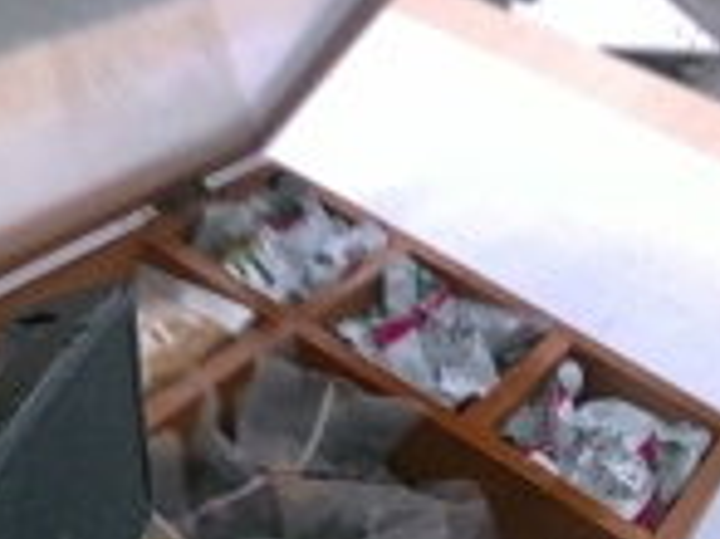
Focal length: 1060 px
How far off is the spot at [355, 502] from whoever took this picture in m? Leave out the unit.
0.264
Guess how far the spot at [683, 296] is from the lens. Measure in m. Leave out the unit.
0.465
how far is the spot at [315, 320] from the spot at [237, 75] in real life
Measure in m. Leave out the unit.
0.076
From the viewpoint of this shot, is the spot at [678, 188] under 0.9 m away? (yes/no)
Yes
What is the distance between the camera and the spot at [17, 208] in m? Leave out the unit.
0.276
